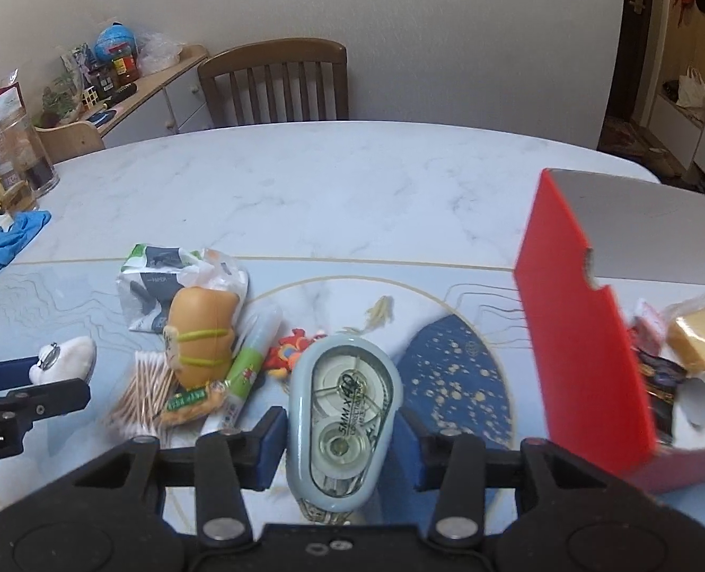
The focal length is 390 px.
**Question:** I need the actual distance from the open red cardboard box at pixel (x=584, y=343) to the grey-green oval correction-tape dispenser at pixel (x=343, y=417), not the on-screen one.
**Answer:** Approximately 5.7 in.

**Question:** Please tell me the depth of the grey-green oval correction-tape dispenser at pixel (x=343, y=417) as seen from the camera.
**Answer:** Approximately 5.2 in.

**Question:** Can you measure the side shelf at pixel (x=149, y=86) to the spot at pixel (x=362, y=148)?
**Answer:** Approximately 28.3 in.

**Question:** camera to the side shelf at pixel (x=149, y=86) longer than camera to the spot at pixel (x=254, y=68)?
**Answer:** No.

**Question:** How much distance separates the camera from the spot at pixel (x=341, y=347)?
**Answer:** Approximately 5.5 in.

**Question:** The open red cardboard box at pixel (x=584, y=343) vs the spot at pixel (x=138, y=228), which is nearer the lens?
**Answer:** The open red cardboard box at pixel (x=584, y=343).

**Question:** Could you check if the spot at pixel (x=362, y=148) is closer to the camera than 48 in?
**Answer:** Yes.

